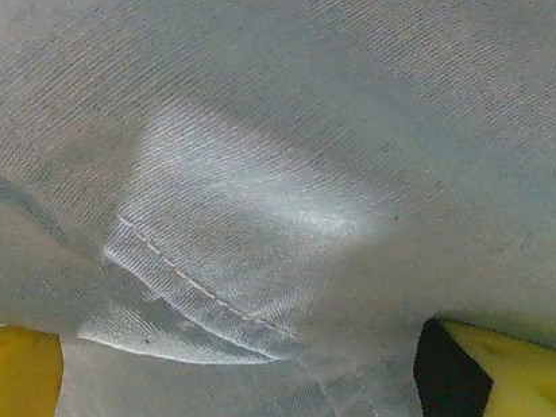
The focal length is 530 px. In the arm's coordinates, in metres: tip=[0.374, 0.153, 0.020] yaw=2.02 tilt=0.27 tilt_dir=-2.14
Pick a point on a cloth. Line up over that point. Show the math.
Cloth: pixel (220, 111)
Going straight down, the gripper lands at: (242, 348)
Error right in the image ≈ -0.004 m
Error up in the image ≈ 0.043 m
Image right, in the arm's axes = (cos(yaw), sin(yaw)) = (cos(2.02), sin(2.02)) = (-0.434, 0.901)
Image up, in the arm's axes = (-sin(yaw), cos(yaw)) = (-0.901, -0.434)
Move = error right · image right + error up · image up = -0.004 · (-0.434, 0.901) + 0.043 · (-0.901, -0.434) = (-0.037, -0.022) m
Target = tip + move = (0.374, 0.153) + (-0.037, -0.022) = (0.337, 0.131) m
Length of the move = √((-0.037)² + (-0.022)²) = 0.043 m
Already lined up (within 0.02 m)? 0.043 ≥ 0.02, so no
